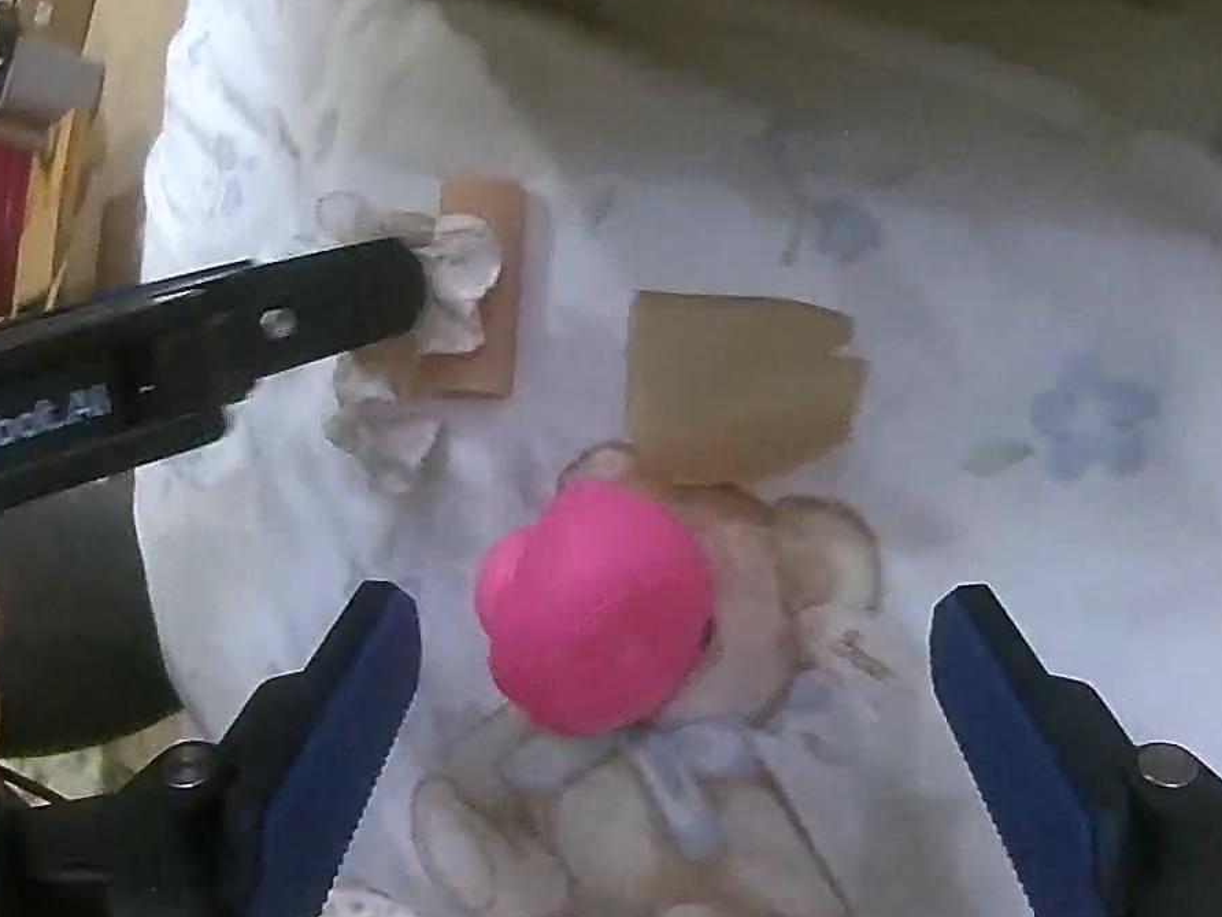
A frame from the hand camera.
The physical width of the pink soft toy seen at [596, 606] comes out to 4.5 centimetres.
